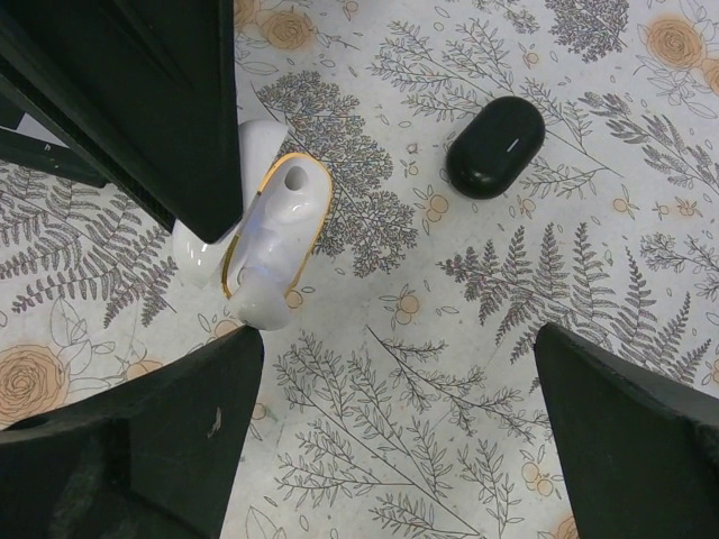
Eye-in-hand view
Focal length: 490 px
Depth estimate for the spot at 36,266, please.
26.1 cm
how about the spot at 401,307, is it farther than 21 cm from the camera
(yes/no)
yes
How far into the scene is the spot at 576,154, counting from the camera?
28.1 cm
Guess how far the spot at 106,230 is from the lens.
26.6 cm
